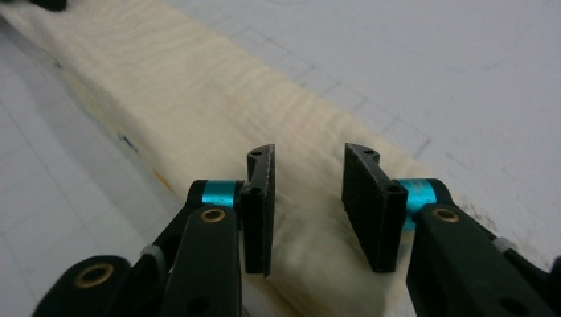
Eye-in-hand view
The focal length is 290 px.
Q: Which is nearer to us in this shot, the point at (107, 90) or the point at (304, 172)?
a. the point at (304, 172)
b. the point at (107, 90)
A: a. the point at (304, 172)
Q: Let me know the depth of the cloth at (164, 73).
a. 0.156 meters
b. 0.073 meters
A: a. 0.156 meters
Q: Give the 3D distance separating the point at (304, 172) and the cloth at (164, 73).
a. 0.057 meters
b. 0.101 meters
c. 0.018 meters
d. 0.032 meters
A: b. 0.101 meters
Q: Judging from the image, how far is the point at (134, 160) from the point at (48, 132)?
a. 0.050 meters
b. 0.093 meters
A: a. 0.050 meters
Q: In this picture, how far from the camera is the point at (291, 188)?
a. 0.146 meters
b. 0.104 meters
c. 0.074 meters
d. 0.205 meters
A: b. 0.104 meters
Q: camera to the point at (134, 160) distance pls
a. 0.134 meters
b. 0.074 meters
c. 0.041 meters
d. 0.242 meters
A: a. 0.134 meters
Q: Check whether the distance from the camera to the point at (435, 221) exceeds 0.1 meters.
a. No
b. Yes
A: a. No
